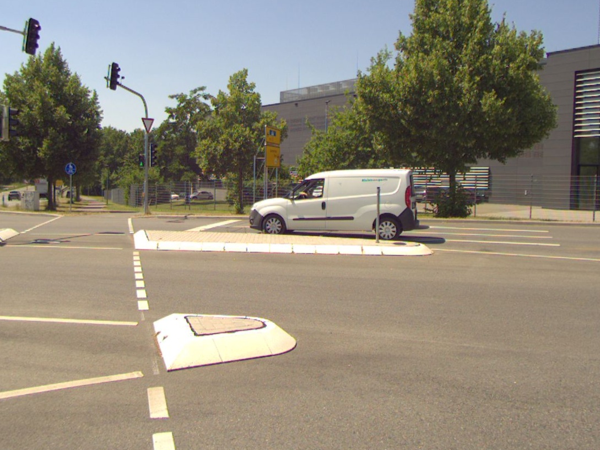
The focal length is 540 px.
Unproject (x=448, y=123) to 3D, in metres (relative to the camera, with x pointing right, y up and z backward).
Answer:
(5.54, 3.72, -21.53)

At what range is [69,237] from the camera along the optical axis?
13.0 meters

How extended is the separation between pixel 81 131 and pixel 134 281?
102 ft

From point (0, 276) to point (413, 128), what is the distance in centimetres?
1798

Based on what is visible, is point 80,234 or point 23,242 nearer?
point 23,242

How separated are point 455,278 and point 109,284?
5.32 meters

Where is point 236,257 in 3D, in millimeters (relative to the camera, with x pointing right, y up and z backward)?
(-1242, -605, -10460)

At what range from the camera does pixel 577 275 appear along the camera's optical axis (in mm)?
9604

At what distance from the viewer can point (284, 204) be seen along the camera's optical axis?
15252 mm

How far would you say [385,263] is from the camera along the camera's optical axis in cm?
1034

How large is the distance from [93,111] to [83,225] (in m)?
24.8

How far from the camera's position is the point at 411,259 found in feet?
36.2

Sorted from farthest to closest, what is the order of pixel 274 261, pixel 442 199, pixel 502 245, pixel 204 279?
pixel 442 199 → pixel 502 245 → pixel 274 261 → pixel 204 279

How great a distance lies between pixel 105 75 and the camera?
68.7 feet

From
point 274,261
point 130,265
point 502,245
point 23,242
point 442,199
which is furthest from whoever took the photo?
point 442,199

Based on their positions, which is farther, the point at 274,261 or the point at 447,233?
the point at 447,233

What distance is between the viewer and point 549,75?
44.8m

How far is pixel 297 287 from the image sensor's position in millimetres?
7848

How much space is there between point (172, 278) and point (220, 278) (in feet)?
2.41

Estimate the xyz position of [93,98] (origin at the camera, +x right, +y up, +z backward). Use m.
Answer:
(-15.20, 8.92, -37.92)

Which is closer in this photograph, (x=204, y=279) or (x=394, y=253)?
(x=204, y=279)

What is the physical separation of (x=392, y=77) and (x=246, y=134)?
825 centimetres

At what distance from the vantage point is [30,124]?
3413 cm
